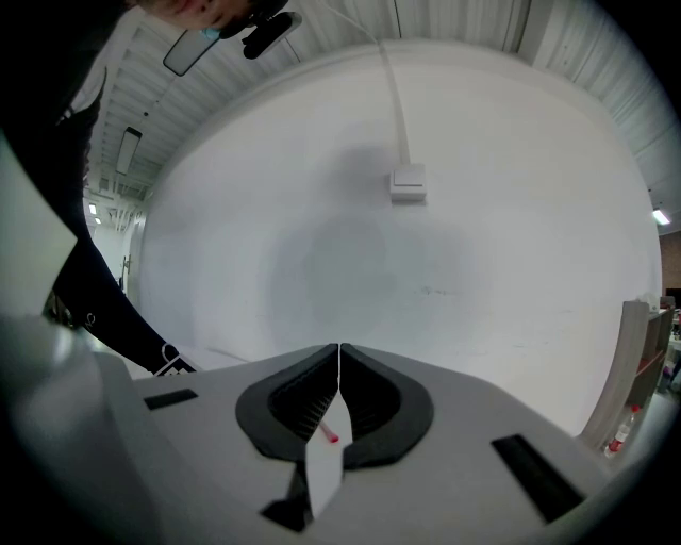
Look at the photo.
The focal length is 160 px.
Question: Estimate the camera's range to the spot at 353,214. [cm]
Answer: It's roughly 42.7 centimetres from the lens.

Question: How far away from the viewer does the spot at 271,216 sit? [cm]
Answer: Around 51.9 centimetres.

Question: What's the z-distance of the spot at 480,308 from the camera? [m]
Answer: Depth: 0.312 metres.

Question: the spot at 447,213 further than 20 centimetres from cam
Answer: Yep.

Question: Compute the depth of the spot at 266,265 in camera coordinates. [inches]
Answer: About 20.0 inches.

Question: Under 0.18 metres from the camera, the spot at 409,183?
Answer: Nope.

